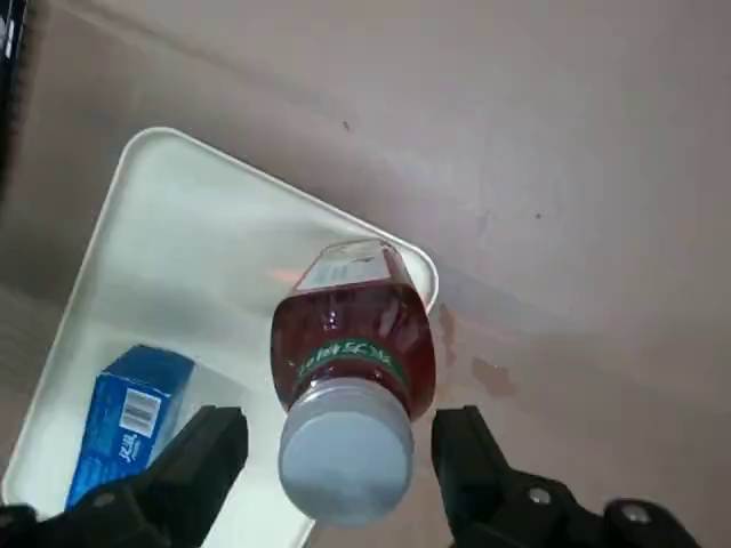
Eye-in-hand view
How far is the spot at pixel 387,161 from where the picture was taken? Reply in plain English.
I'd say 13.6 inches.
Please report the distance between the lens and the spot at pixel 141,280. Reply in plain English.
Close to 14.2 inches.
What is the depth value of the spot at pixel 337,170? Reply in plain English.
The depth is 13.7 inches.
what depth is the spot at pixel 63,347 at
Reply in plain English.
About 14.6 inches.
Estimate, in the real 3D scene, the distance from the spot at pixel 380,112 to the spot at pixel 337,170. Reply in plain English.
Approximately 2.2 inches.
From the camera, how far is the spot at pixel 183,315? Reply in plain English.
I'd estimate 14.4 inches.
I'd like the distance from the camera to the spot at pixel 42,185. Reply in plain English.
Approximately 13.6 inches.
